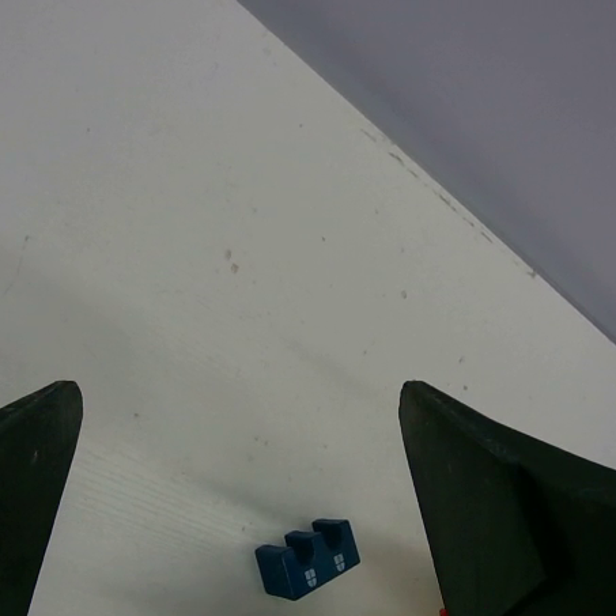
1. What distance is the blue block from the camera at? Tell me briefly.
The estimated depth of the blue block from the camera is 316 mm.
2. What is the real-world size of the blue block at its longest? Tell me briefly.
The longest side of the blue block is approximately 64 mm.
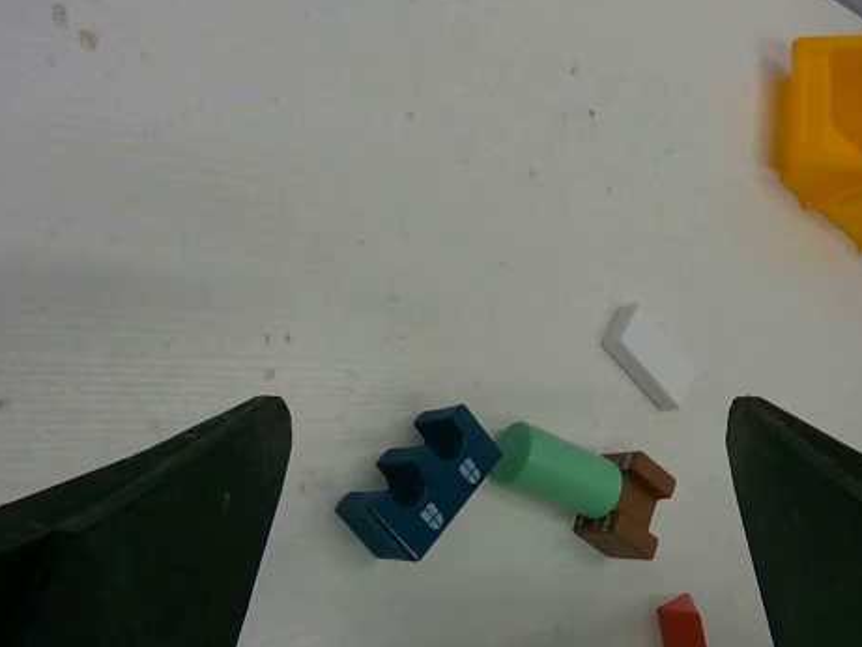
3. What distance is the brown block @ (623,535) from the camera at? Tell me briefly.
The estimated depth of the brown block @ (623,535) from the camera is 344 mm.
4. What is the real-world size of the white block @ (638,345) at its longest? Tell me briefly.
The longest side of the white block @ (638,345) is approximately 63 mm.
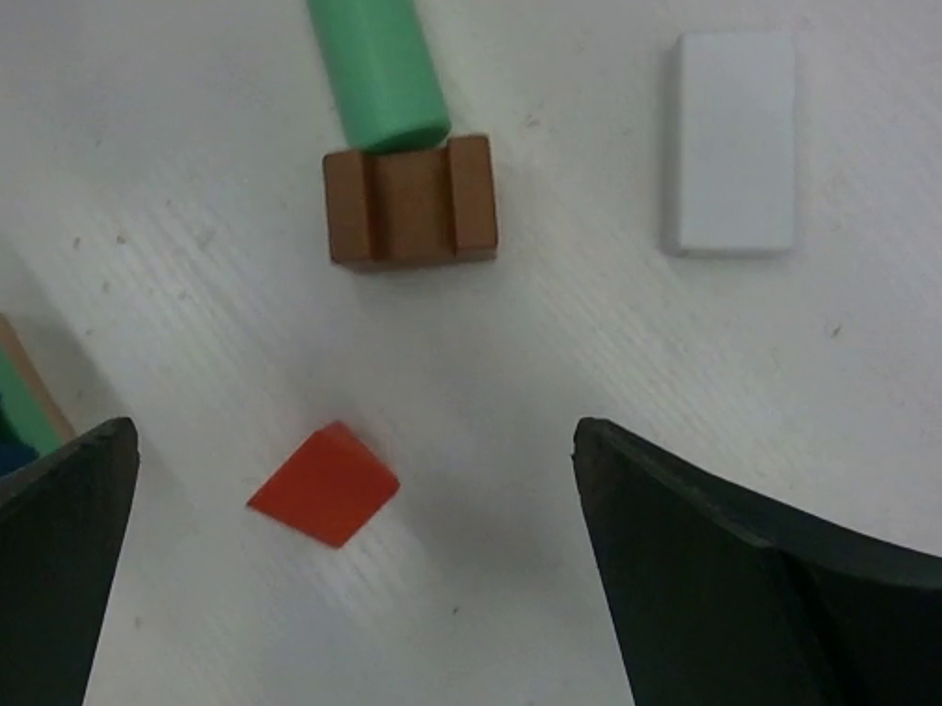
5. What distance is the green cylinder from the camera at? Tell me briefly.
The estimated depth of the green cylinder from the camera is 198 mm.
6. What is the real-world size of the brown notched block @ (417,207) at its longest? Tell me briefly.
The longest side of the brown notched block @ (417,207) is approximately 44 mm.
